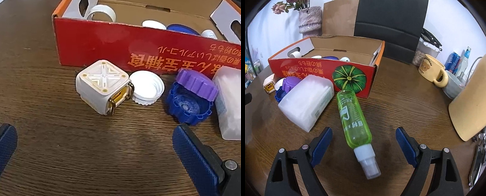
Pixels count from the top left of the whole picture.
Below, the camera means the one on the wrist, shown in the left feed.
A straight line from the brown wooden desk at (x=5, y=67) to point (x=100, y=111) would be 5.7 inches long.
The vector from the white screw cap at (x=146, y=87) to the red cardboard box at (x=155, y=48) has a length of 1.7 inches.
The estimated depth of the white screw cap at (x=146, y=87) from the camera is 7.7 inches.
